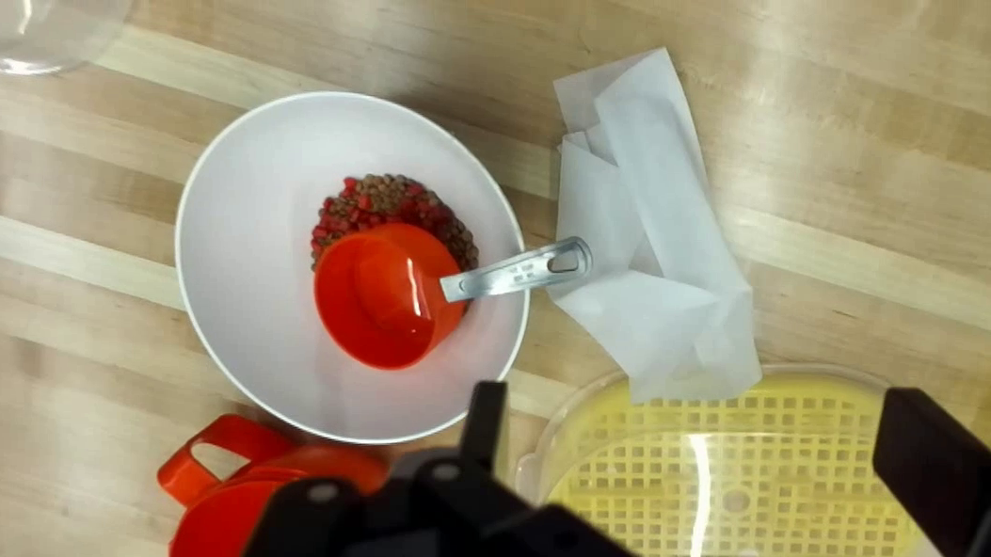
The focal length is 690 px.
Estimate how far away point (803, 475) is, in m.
0.42
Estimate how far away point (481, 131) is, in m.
0.37
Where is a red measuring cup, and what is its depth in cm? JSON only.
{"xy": [392, 285], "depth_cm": 38.8}
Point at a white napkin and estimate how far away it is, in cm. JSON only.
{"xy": [660, 304], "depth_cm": 38.3}
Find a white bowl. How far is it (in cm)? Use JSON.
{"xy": [317, 137], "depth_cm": 34.6}
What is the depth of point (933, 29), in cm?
34.1
